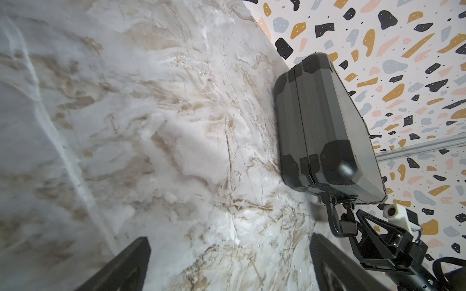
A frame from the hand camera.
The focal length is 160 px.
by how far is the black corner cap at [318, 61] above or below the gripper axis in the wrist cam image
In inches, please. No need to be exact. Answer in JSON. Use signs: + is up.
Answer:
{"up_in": 4}
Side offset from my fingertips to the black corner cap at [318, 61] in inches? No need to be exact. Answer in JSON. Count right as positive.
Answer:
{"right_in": 6}
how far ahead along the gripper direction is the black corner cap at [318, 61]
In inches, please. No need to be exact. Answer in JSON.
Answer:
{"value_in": 9}
